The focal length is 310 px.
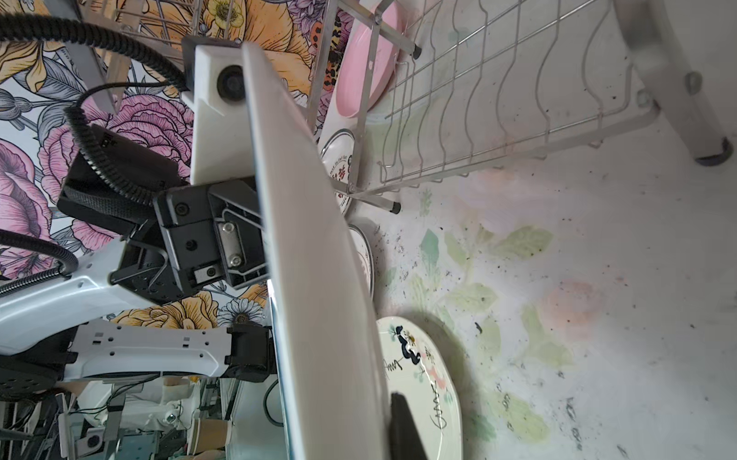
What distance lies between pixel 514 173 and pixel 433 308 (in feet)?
0.523

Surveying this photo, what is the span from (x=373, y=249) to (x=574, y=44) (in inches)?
12.64

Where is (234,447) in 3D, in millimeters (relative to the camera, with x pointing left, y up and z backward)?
(379, -578, -866)

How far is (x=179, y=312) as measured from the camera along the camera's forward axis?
78.9cm

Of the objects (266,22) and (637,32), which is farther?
(266,22)

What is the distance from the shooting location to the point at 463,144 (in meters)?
0.359

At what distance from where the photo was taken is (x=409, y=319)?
0.378 m

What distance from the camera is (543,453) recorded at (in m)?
0.228

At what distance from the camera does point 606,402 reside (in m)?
0.203

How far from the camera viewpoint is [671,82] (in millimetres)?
135

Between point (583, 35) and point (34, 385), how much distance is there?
0.663 m

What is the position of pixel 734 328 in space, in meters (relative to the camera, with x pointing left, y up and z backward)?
(-0.201, -0.050, -0.164)

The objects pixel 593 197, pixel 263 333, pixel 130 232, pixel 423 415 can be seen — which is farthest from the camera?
pixel 263 333

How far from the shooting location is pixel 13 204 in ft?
1.935

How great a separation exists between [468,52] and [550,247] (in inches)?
9.97

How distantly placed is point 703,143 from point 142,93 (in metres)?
0.816

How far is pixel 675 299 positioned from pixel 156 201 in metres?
0.323

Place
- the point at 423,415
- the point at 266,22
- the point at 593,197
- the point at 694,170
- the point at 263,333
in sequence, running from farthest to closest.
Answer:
the point at 266,22, the point at 263,333, the point at 423,415, the point at 593,197, the point at 694,170

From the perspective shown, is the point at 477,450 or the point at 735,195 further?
the point at 477,450

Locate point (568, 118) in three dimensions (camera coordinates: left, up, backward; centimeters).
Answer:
(-17.1, 8.9, -26.3)

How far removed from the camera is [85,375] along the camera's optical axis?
39.6 centimetres

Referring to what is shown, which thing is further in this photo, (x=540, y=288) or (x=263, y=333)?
(x=263, y=333)

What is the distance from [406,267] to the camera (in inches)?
15.83
